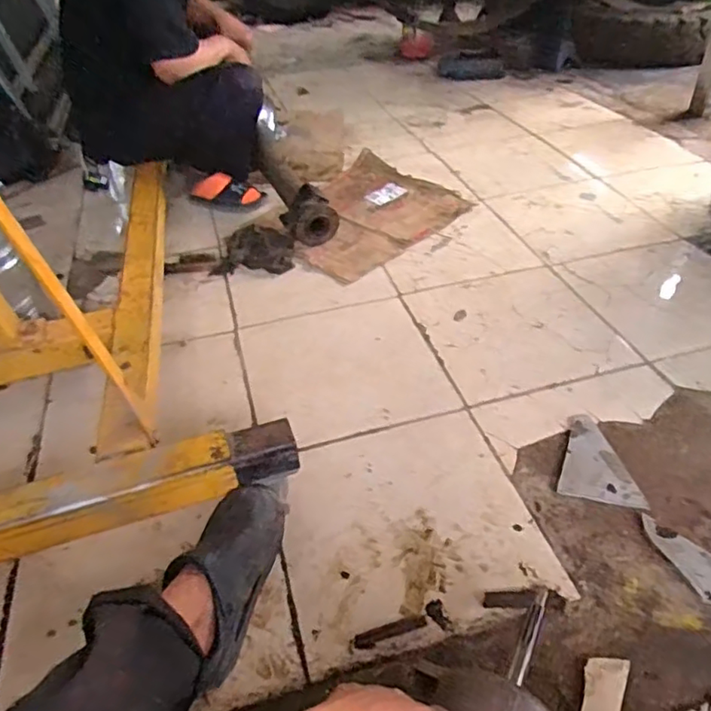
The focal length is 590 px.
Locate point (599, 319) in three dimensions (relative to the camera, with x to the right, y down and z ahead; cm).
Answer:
(54.2, -7.9, 129.9)

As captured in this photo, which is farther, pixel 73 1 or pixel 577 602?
pixel 73 1

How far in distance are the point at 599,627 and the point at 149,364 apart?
2.681 feet

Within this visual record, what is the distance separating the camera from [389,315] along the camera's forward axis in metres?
1.324

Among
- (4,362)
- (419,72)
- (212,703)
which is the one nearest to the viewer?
(212,703)

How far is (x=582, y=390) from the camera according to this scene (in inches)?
44.86

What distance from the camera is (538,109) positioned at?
7.459ft

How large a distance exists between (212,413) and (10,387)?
1.315 feet

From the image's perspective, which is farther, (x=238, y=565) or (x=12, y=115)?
(x=12, y=115)

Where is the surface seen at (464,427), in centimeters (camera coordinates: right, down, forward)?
(20.1, 13.3, 108.0)

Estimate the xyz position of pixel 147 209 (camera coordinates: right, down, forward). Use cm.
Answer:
(-52.0, -36.5, 146.7)

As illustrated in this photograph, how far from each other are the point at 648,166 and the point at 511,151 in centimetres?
43.1

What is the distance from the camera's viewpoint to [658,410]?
1.089 metres

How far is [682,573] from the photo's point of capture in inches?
33.08

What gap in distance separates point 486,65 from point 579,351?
190.5 centimetres

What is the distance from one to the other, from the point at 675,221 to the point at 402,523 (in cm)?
120.3

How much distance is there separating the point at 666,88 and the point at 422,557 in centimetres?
215.5

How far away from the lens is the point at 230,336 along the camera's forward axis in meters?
1.295

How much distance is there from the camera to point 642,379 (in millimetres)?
1158

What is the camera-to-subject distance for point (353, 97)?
237.8 cm

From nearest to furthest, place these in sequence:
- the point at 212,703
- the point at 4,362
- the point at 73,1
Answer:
the point at 212,703 → the point at 4,362 → the point at 73,1

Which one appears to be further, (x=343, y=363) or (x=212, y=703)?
(x=343, y=363)

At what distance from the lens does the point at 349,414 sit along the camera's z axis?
1.109m
